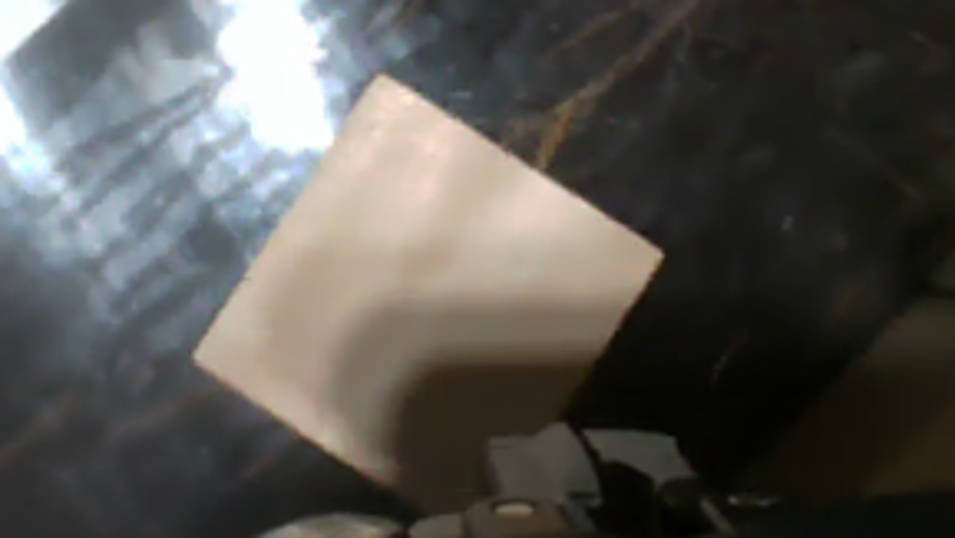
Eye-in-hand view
Tell me the distance from the camera to the block seen at [441, 285]. (Unit: centimeters) Digits only.
25.5
Would you mind estimating how wide the block seen at [441, 285] is, in centimeters? Digits only.
5.7
